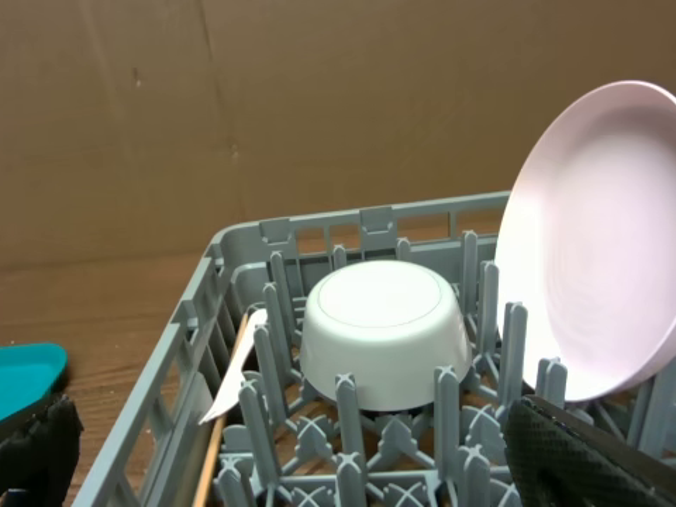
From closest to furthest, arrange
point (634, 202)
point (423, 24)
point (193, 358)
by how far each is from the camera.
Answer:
point (634, 202)
point (193, 358)
point (423, 24)

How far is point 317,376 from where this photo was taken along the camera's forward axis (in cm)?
29.4

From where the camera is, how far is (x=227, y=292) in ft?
1.342

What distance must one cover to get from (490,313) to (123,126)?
1.607 ft

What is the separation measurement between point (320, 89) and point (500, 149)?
0.762 feet

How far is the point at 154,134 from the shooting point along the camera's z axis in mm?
568

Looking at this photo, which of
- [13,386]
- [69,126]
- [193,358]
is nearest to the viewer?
[193,358]

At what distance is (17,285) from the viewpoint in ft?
2.007

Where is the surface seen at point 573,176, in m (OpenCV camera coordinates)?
(0.155, -0.051, 0.318)

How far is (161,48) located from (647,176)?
0.499 m

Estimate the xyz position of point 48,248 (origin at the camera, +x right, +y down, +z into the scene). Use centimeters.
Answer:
(-43.5, -0.7, 64.4)

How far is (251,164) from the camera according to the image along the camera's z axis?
0.586 m

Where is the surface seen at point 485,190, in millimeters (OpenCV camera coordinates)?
(185, -80, 604)

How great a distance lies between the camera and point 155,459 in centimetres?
23.2

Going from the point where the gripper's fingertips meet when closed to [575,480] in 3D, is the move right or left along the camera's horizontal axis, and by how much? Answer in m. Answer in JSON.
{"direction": "right", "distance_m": 0.048}

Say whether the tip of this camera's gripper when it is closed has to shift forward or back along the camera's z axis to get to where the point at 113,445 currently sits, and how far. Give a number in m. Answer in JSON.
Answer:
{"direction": "forward", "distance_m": 0.105}

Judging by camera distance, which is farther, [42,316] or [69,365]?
[42,316]

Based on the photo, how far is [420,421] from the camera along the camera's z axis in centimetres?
30.1

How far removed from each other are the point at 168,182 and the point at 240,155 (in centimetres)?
10.8

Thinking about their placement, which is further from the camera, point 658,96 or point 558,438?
point 658,96

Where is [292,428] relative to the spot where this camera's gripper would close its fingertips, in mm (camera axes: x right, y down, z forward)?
(-22, 85, 215)

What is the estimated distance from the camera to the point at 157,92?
0.544m

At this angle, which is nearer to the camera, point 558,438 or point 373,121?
point 558,438

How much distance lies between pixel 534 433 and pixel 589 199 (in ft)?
0.834

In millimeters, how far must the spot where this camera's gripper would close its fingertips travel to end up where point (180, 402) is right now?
205

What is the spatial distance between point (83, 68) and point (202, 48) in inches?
6.03

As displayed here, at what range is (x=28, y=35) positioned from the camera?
511mm
